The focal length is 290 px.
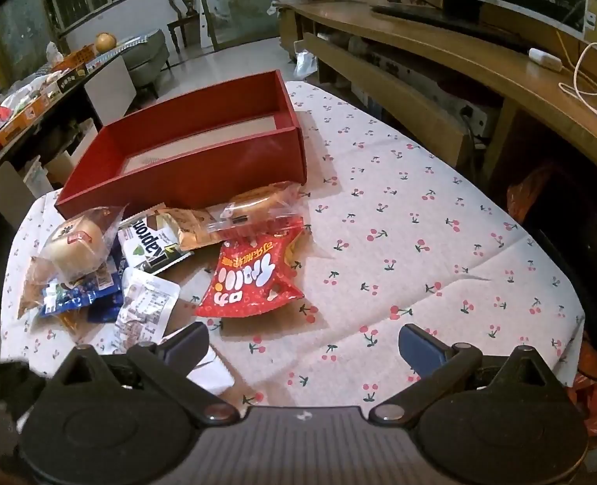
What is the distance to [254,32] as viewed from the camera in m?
2.119

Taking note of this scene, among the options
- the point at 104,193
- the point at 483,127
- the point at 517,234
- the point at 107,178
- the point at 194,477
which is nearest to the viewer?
the point at 194,477

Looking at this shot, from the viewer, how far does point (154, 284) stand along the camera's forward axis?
210 mm

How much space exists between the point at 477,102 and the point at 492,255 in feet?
0.652

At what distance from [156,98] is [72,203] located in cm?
158.2

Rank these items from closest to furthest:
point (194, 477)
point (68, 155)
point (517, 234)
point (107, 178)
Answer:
1. point (194, 477)
2. point (517, 234)
3. point (107, 178)
4. point (68, 155)

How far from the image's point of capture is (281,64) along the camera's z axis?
146.7 cm

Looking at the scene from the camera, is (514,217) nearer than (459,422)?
No

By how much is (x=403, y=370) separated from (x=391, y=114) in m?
0.366

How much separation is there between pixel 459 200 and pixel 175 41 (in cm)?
355.4

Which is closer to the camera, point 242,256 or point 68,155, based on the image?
point 242,256

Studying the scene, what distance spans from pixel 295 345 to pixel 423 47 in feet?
1.123

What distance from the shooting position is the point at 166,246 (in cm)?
23.6

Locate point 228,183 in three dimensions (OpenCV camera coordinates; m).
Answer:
(-0.069, -0.058, 0.275)

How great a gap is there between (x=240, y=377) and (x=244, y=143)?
190 millimetres

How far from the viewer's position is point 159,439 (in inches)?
1.63

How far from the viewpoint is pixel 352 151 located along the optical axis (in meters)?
0.325

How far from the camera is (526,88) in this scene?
17.0cm

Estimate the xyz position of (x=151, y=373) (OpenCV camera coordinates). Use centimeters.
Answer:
(-4.0, 3.5, 6.6)

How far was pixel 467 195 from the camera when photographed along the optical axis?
26.4 cm

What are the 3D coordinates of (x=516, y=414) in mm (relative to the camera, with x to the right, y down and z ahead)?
(48, 37, 42)

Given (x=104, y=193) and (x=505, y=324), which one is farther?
(x=104, y=193)

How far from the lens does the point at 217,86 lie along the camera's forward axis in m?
0.355
